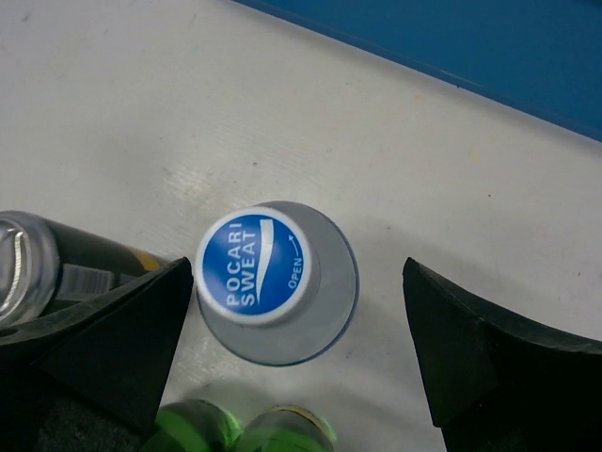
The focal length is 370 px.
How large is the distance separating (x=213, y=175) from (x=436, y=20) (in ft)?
0.791

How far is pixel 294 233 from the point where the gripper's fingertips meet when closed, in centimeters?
6.1

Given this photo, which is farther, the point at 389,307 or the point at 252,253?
the point at 389,307

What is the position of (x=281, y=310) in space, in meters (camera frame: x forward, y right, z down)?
(0.086, -0.006, 0.020)

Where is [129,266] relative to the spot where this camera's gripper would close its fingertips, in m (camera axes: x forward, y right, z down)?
(0.058, -0.096, 0.005)

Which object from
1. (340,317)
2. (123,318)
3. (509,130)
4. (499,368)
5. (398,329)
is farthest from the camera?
(509,130)

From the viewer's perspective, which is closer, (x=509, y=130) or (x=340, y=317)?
(x=340, y=317)

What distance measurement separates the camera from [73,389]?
7.7 cm

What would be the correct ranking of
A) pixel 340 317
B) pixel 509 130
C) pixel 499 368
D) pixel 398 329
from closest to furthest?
pixel 499 368 → pixel 340 317 → pixel 398 329 → pixel 509 130

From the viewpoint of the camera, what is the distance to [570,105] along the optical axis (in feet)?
1.003

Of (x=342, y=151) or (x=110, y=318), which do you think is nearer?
(x=110, y=318)

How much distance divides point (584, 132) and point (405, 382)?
0.253 meters

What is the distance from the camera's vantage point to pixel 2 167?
0.320m

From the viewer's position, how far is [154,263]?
24.4 cm

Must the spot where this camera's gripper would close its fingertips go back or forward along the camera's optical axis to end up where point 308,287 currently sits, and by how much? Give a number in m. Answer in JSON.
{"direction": "back", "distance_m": 0.060}

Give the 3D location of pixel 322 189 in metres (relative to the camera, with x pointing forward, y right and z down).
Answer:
(0.306, 0.011, -0.028)

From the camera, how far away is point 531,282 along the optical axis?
0.284m

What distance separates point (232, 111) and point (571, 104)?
28.7 cm

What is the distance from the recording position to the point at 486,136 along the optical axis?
312 mm

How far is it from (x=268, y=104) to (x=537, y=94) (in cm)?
22.9

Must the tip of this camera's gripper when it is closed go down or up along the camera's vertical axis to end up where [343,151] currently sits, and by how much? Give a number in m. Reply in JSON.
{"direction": "up", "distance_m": 0.080}

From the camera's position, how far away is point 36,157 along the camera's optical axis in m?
0.322

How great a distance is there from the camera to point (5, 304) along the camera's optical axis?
0.146 meters

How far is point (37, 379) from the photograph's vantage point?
67 millimetres

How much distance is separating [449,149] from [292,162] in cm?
13.3

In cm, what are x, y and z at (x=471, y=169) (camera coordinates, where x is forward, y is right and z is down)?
(30.5, 13.5, -4.5)

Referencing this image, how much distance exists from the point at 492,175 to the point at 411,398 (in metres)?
0.187
